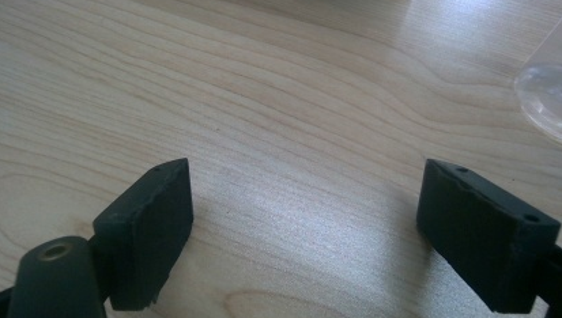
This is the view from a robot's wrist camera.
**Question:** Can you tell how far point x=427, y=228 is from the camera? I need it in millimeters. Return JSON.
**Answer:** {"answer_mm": 97}

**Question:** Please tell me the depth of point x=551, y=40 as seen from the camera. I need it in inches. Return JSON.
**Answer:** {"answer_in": 5.8}

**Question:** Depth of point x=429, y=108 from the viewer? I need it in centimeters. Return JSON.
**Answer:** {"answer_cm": 12.8}

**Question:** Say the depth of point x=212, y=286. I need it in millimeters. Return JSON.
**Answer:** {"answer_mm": 94}

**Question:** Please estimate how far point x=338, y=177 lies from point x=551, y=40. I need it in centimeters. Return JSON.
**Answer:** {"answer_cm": 13.6}

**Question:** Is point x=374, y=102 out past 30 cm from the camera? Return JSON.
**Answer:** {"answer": false}

